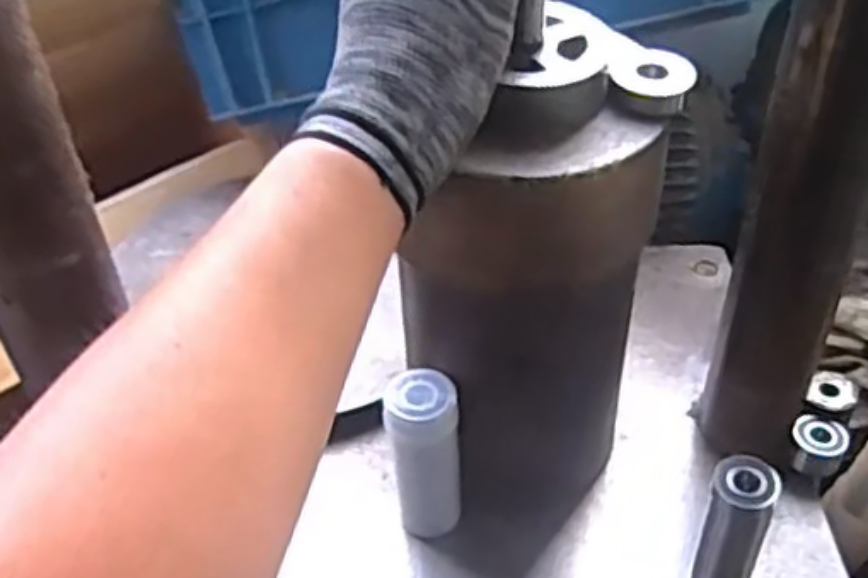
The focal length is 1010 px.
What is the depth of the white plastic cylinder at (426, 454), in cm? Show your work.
Opposite edges: (421, 368), (424, 540)
Physical span ≈ 9.9 cm
Span in pixels = √((424 - 421)² + (540 - 368)²) = 172 px
Distance = focal length · physical span / span in pixels = 1010 · 9.9 / 172 = 58.1 cm
